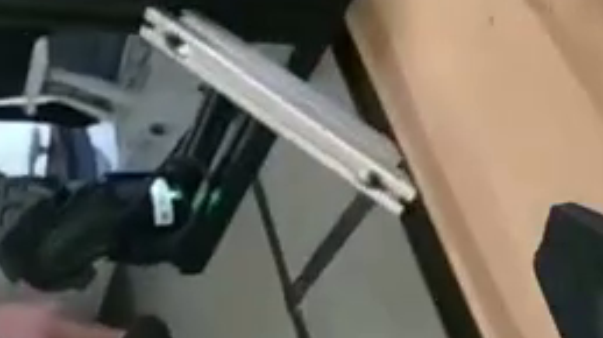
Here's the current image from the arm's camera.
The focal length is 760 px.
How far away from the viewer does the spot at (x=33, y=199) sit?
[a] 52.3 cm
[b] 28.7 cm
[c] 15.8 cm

[a] 52.3 cm

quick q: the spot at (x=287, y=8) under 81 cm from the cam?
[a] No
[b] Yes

[b] Yes

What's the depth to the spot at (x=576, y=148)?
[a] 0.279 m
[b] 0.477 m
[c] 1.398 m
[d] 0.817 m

[a] 0.279 m

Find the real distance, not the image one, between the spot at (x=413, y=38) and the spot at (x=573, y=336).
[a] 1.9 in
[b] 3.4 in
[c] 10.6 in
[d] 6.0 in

[c] 10.6 in

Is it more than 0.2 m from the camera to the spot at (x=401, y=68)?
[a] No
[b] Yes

[b] Yes

